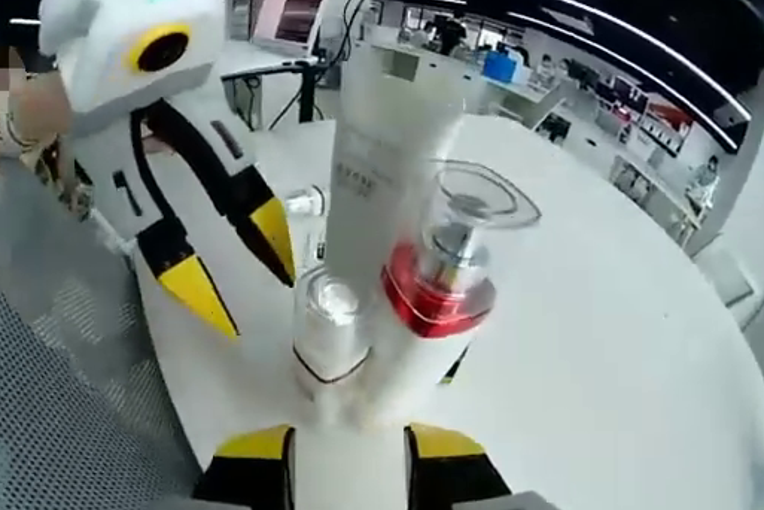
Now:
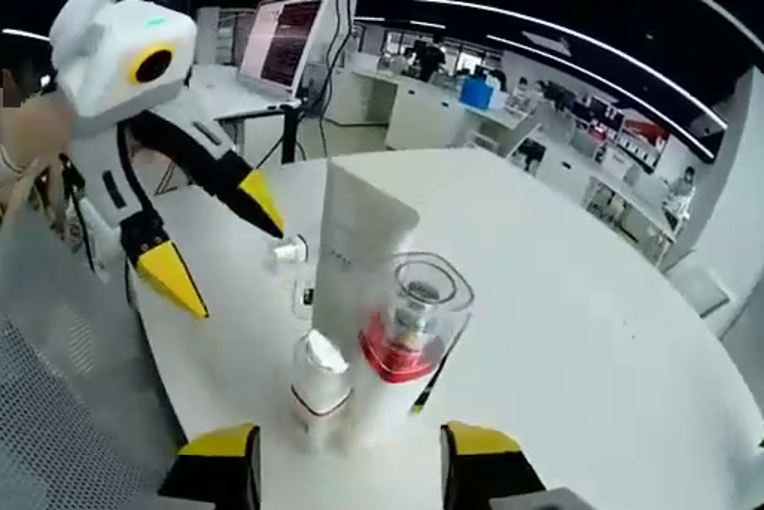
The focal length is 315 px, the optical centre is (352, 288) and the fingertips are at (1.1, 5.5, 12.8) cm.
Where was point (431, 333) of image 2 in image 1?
[479, 267]
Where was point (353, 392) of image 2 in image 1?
[372, 353]
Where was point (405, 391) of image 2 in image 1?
[440, 353]
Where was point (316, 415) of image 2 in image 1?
[323, 382]
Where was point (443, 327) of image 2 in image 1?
[494, 264]
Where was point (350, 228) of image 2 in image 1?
[371, 137]
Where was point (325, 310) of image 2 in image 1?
[338, 247]
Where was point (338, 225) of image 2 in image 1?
[357, 134]
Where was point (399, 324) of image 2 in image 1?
[438, 250]
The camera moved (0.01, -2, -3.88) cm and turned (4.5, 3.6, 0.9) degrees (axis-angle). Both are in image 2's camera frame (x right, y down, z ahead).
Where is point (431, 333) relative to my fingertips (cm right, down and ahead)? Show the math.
Same point in image 1: (479, 267)
Lens distortion: small
Corrected for the turn = (479, 267) rotated by (-4.5, -3.6, -0.9) degrees = (456, 290)
Parallax in y = 290 - 333 = -43 px
Pixels from centre = 290 - 288 = 2 px
Depth = (focal length × move down - pixels from centre × move ahead) / parallax = (315 × (-2) - 2 × (-3.88)) / (-43) = (-630 - (-7.76)) / (-43) = -622.24 / (-43) = 14.5 cm
Right of the camera = (x - centre x) × depth / focal length = (431 - 352) × 14.5 / 315 = 3.6 cm
Down from the camera = (y - centre y) × depth / focal length = (333 - 288) × 14.5 / 315 = 2.1 cm
Offset = (right, down, depth) - fingertips = (3.6, 2.1, 14.5) - (1.1, 5.5, 12.8) = (2.5, -3.4, 1.7) cm
If I closed now, would that point be between the fingertips? no
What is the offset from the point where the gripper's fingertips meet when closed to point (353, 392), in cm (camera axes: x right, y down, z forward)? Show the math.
Same point in image 1: (372, 353)
Lens distortion: too large to triangulate
Depth by eye ≈ 17.2 cm
Right of the camera ≈ 0.1 cm
Down from the camera ≈ 5.9 cm
Offset = (right, down, depth) - fingertips = (0.1, 5.9, 17.2) - (1.1, 5.5, 12.8) = (-1.0, 0.4, 4.4) cm
If I closed now, would that point be between the fingertips? no
